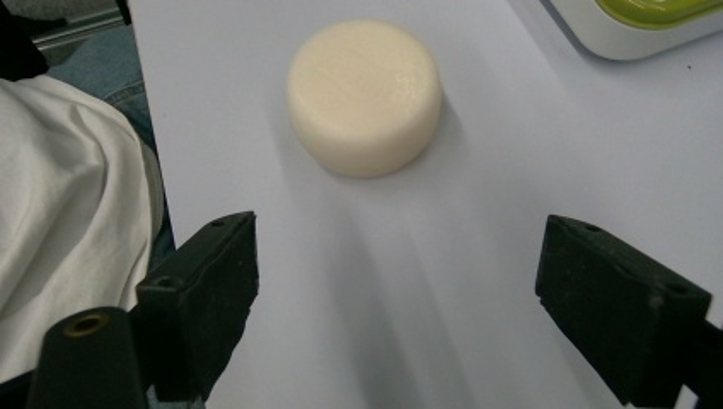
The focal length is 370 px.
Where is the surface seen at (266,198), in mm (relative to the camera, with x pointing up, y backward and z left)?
(3, -168, 43)

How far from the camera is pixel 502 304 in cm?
14.7

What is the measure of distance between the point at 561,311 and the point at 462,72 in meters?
0.134

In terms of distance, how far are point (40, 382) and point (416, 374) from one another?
0.119 metres

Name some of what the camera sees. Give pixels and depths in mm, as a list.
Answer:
- soap bar (365, 96): 144 mm

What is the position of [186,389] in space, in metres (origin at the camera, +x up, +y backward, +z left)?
(-0.033, -0.065, 0.031)

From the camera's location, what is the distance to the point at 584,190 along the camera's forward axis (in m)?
0.160

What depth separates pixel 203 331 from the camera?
6.8 cm

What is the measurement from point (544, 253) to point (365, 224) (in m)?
0.083

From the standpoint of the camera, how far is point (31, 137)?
25.2 centimetres

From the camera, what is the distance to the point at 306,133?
147mm

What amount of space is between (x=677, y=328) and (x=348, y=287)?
0.357ft

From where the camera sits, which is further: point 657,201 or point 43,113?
point 43,113

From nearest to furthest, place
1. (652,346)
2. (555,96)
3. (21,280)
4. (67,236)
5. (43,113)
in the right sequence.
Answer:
(652,346), (555,96), (21,280), (67,236), (43,113)

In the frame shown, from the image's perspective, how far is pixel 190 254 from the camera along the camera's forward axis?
7.3cm

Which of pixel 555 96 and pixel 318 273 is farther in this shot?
pixel 555 96

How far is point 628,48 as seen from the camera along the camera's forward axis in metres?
0.167

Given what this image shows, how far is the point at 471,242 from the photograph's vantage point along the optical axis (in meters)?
0.156
